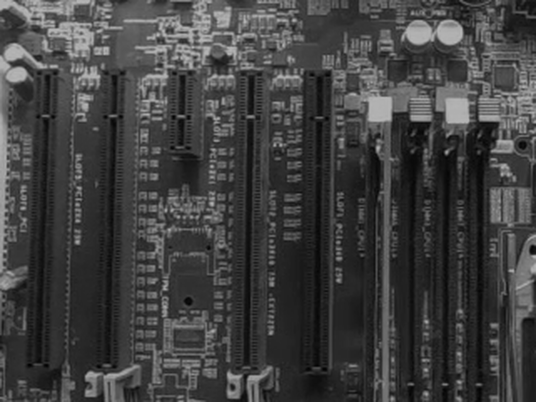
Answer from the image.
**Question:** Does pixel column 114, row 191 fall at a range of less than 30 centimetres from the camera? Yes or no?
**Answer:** Yes

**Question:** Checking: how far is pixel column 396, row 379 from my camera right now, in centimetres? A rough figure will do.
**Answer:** 20 centimetres

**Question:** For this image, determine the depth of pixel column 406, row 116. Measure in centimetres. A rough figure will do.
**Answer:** 20 centimetres

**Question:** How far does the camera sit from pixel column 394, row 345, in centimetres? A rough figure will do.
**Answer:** 20 centimetres

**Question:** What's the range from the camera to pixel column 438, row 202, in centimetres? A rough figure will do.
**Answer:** 20 centimetres

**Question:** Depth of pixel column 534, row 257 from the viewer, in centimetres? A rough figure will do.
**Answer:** 19 centimetres

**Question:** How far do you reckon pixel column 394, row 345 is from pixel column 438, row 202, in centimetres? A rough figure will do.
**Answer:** 5 centimetres

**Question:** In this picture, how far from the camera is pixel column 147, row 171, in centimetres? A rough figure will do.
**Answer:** 21 centimetres

